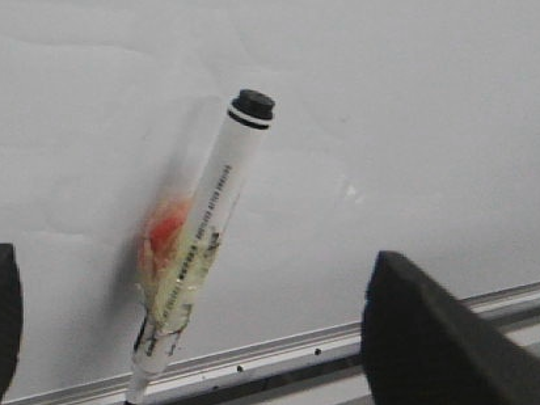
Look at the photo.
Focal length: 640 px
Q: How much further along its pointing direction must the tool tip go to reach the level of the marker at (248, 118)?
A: It's 0.095 m.
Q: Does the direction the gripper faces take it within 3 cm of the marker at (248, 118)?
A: yes
